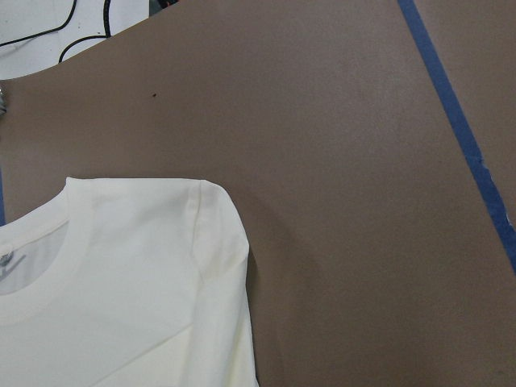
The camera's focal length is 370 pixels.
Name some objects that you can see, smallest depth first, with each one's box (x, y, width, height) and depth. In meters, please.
- blue tape: [398, 0, 118, 273], 0.247 m
- white shirt: [0, 178, 258, 209], 0.311 m

